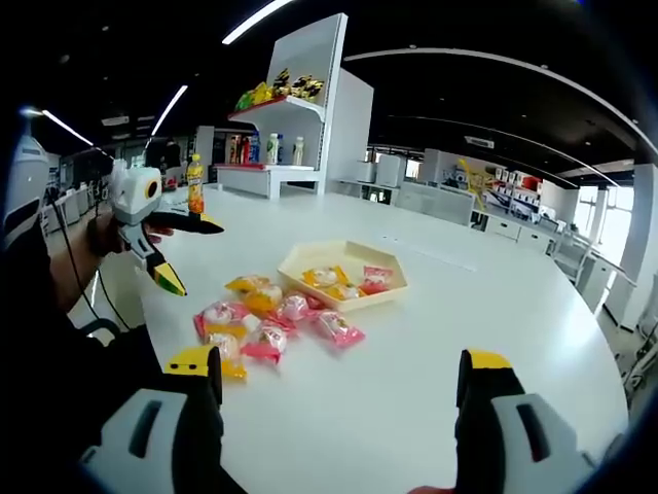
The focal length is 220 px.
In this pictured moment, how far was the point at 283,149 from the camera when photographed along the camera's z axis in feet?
4.087

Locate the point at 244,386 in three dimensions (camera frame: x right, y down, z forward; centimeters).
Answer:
(-8.9, 13.1, 16.0)

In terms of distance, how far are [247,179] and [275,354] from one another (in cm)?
111.3

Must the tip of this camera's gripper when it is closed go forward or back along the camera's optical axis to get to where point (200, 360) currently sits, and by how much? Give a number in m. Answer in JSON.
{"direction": "back", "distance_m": 0.053}

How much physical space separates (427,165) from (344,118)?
166.42 inches

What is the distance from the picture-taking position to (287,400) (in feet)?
0.510

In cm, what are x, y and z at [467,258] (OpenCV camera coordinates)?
(37.2, 3.2, 54.6)

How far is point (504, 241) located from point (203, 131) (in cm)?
713.7

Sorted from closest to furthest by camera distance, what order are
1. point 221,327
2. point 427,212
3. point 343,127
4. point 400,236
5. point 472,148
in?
point 221,327 → point 400,236 → point 427,212 → point 343,127 → point 472,148

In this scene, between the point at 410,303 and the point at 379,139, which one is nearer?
the point at 410,303

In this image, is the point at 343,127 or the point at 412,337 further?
the point at 343,127

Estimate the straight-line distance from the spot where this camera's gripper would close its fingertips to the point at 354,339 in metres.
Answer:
0.123

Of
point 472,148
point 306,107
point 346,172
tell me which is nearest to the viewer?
point 306,107

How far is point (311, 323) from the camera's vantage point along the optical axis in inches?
10.22

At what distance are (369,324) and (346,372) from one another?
8.7 centimetres

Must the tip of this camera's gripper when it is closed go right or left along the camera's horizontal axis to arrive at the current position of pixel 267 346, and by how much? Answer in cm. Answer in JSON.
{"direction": "left", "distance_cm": 8.2}

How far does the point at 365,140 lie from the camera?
3364 mm

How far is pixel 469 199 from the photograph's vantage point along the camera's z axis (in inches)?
39.69

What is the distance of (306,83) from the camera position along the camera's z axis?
934 mm

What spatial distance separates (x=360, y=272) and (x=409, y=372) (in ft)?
0.723

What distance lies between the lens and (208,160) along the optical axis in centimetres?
529.5

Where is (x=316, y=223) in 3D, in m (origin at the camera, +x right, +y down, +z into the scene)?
(-0.072, -0.077, 0.691)

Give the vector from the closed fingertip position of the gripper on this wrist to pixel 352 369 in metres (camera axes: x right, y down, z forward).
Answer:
(0.003, 0.072, 0.072)

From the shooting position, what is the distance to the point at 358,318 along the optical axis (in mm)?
283

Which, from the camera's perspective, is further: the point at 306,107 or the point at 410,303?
the point at 306,107

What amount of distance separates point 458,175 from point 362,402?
705.5 centimetres

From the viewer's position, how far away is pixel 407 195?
1.198 m
